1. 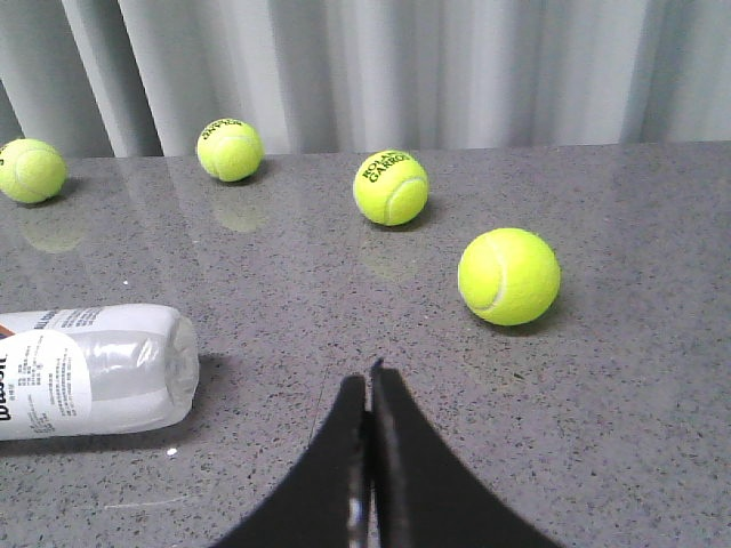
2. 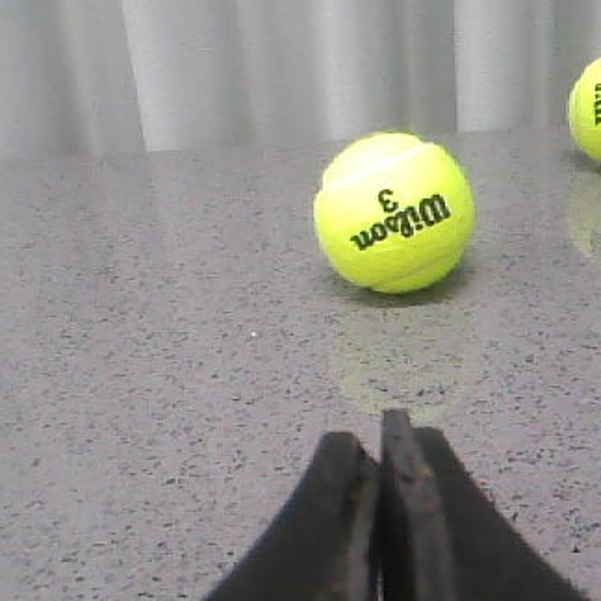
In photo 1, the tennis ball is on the right.
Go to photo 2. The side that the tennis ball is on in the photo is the right.
